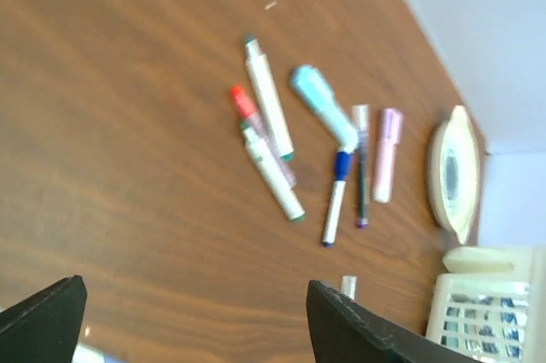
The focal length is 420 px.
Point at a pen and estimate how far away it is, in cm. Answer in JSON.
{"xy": [257, 61], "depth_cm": 34.8}
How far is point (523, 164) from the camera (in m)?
0.892
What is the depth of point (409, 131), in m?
0.589
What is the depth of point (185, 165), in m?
0.304
